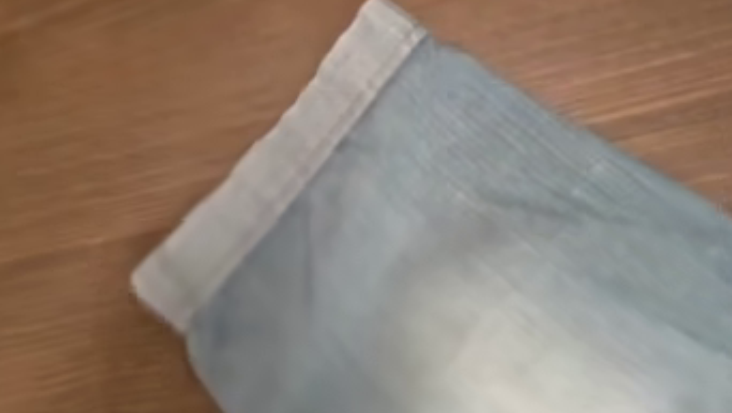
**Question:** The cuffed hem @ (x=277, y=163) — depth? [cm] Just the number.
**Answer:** 35.1

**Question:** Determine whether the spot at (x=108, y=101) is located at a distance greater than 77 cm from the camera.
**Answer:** No.

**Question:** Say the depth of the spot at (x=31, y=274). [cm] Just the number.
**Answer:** 33.8

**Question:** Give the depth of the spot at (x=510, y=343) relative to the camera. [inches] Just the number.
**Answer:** 13.6

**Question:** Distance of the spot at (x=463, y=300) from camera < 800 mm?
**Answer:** Yes.

